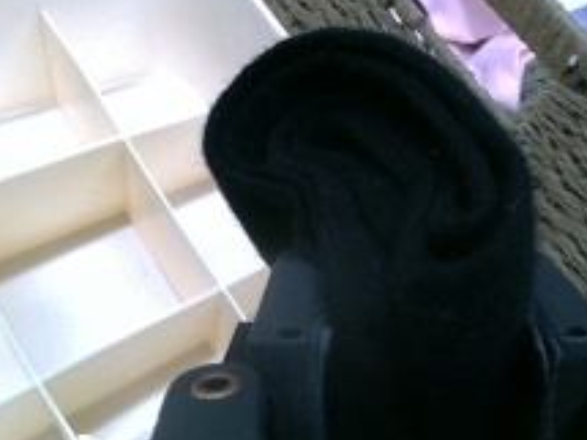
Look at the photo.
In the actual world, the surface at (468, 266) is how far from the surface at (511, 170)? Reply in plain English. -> The surface at (511, 170) lies at a distance from the surface at (468, 266) of about 0.6 inches.
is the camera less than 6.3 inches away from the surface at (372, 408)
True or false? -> true
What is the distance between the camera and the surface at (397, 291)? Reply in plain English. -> In this image, the depth of the surface at (397, 291) is roughly 2.9 inches.
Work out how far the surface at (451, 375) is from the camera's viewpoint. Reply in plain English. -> The depth of the surface at (451, 375) is 2.9 inches.
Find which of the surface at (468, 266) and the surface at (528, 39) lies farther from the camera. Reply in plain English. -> For the surface at (468, 266) versus the surface at (528, 39), the deeper object is the surface at (528, 39).
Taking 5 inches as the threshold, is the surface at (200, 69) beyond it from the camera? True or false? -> true
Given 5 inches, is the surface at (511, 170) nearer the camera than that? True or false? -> true
